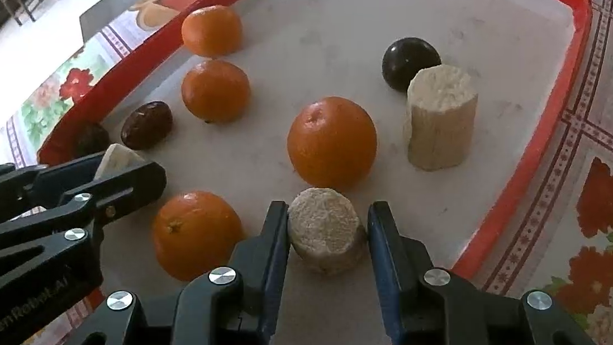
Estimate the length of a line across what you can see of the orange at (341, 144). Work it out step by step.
True size ≈ 3.4 cm
Opposite edges: (288, 135), (376, 150)
Size in the image = √((376 - 288)² + (150 - 135)²) = 89 px
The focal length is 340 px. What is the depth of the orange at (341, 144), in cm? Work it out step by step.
Distance = focal length · true size / size in the image = 340 · 3.4 / 89 = 13.0 cm
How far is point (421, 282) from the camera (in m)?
0.073
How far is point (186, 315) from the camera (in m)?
0.061
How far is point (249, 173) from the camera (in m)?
0.155
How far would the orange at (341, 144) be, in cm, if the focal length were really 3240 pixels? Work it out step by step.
Distance = focal length · true size / size in the image = 3240 · 3.4 / 89 = 123.8 cm
